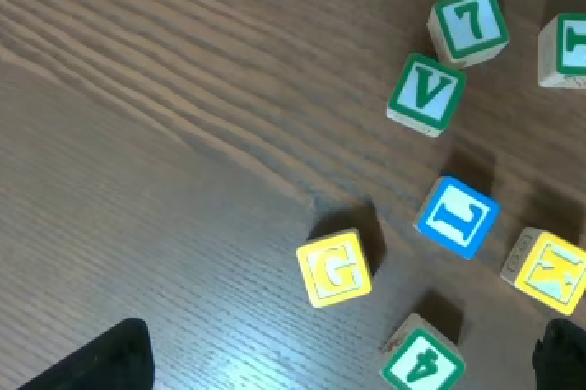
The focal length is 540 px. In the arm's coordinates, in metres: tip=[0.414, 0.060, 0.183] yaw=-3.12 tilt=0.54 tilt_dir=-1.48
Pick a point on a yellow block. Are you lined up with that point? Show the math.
Yellow block: pixel (333, 267)
Where the gripper would land: (349, 261)
Gap right in the image ≈ -0.007 m
Gap up in the image ≈ -0.003 m
Image right, in the arm's axes = (cos(yaw), sin(yaw)) = (cos(-3.12), sin(-3.12)) = (-1.000, -0.022)
Image up, in the arm's axes = (-sin(yaw), cos(yaw)) = (0.022, -1.000)
Move = gap right · image right + gap up · image up = -0.007 · (-1.000, -0.022) + (-0.003) · (0.022, -1.000) = (0.007, 0.003) m
New position = tip + move = (0.414, 0.060) + (0.007, 0.003) = (0.421, 0.063) m
Distance to move = √(0.007² + 0.003²) = 0.008 m
Lined up (within 0.02 m)? 0.008 < 0.02, so yes
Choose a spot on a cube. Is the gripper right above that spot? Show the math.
Cube: pixel (465, 22)
Where the gripper would land: (349, 261)
Gap right in the image ≈ 0.056 m
Gap up in the image ≈ 0.116 m
Image right, in the arm's axes = (cos(yaw), sin(yaw)) = (cos(-3.12), sin(-3.12)) = (-1.000, -0.022)
Image up, in the arm's axes = (-sin(yaw), cos(yaw)) = (0.022, -1.000)
Move = gap right · image right + gap up · image up = 0.056 · (-1.000, -0.022) + 0.116 · (0.022, -1.000) = (-0.053, -0.117) m
New position = tip + move = (0.414, 0.060) + (-0.053, -0.117) = (0.361, -0.057) m
Distance to move = √((-0.053)² + (-0.117)²) = 0.128 m
Lined up (within 0.02 m)? 0.128 ≥ 0.02, so no
